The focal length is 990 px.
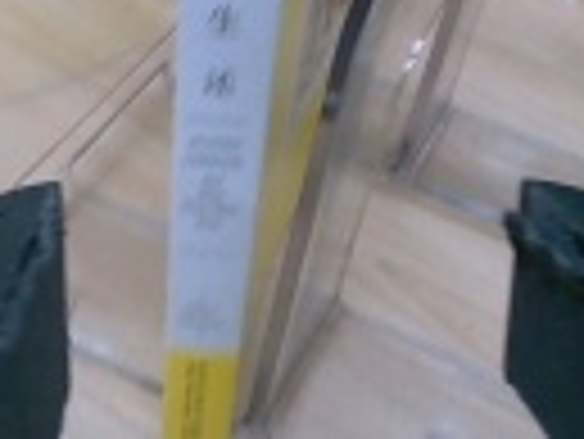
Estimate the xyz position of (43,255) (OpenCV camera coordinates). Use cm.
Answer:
(-2.2, 0.3, 8.7)

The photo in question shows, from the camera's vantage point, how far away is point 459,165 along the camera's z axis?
0.991 ft

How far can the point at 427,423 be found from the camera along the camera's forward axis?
0.236m

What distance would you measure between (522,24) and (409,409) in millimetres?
179

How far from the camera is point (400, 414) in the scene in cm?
23.7

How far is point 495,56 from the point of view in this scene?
0.347 m

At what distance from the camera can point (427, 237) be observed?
0.917ft

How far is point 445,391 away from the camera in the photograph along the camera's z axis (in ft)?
0.797

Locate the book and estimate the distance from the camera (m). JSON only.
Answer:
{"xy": [246, 52], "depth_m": 0.142}

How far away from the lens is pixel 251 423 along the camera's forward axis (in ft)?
0.737

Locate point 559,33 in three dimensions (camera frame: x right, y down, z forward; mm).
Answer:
(95, -67, 361)

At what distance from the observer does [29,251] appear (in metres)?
0.086
